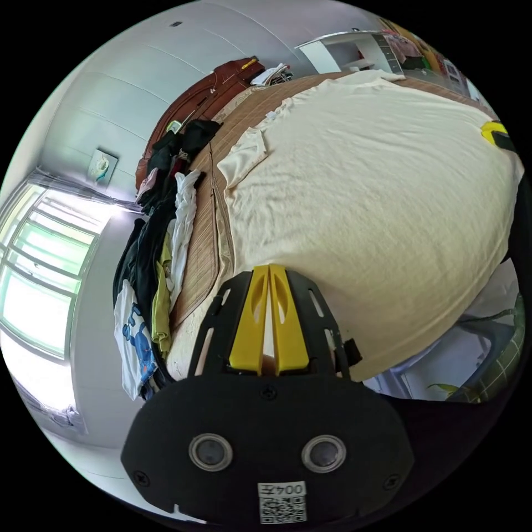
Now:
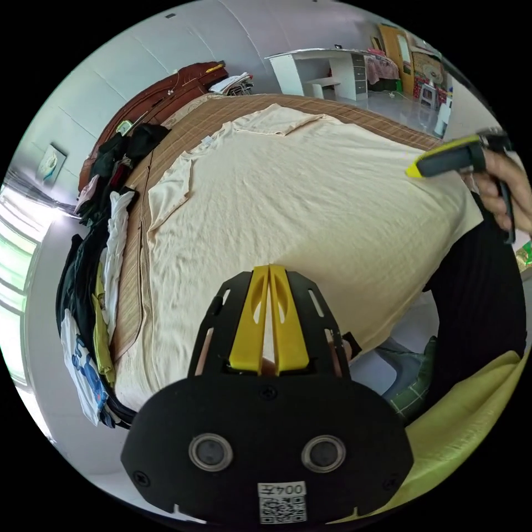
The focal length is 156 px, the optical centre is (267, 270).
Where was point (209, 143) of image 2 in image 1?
[274, 116]
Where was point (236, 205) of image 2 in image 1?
[329, 146]
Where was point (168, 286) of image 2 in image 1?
[257, 228]
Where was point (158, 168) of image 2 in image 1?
[222, 149]
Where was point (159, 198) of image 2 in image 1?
[232, 165]
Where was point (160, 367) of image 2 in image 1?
hidden
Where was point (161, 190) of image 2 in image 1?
[232, 159]
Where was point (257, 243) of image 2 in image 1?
[367, 165]
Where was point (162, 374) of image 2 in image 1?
hidden
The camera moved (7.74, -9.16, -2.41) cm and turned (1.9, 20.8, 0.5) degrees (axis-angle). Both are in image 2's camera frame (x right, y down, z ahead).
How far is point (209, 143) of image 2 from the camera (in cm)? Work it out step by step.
Same point in image 1: (274, 116)
Lens distortion: too large to triangulate
Depth: about 41.6 cm
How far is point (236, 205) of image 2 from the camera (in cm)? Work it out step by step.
Same point in image 1: (329, 146)
Lens distortion: too large to triangulate
Depth: about 26.2 cm
